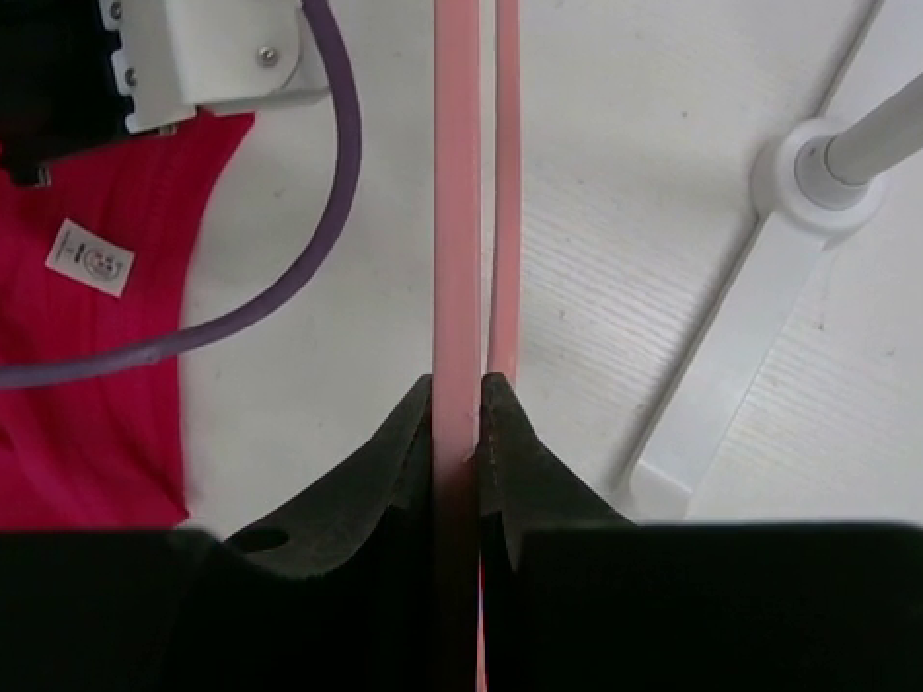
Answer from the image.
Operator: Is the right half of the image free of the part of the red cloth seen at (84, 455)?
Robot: Yes
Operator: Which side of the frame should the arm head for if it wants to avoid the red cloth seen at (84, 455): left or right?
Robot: Right
